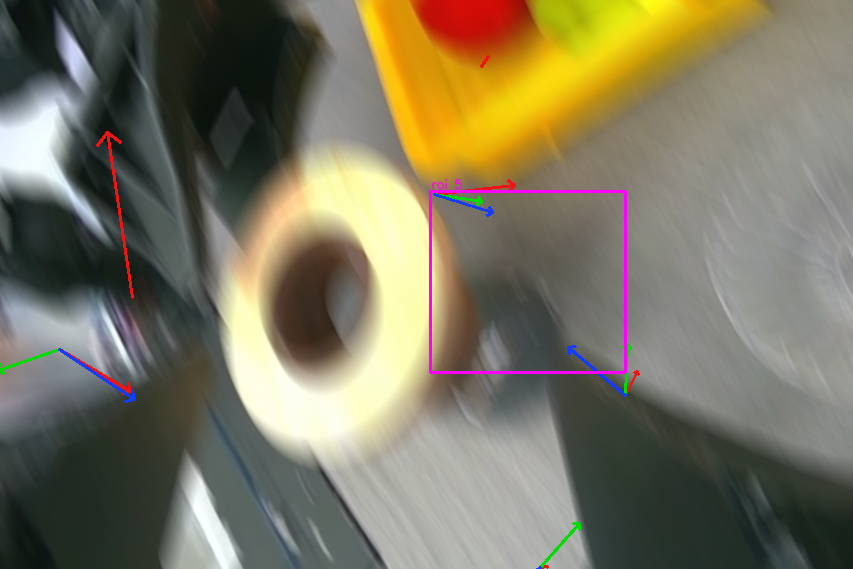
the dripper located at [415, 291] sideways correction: 1 cm to the right
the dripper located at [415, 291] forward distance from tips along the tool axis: 6 cm
